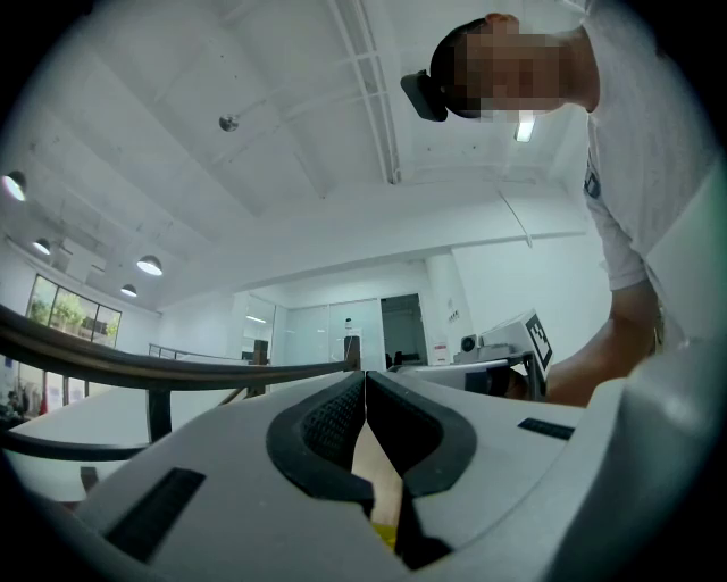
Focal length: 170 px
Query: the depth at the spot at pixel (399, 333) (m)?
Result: 4.358 m
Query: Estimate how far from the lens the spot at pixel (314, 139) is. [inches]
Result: 79.1 in
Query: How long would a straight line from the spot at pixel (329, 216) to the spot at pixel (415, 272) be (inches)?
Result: 93.0 in
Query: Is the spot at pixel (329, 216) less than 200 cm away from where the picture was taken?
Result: no
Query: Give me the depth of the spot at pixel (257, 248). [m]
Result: 2.859 m
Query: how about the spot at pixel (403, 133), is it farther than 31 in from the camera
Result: yes
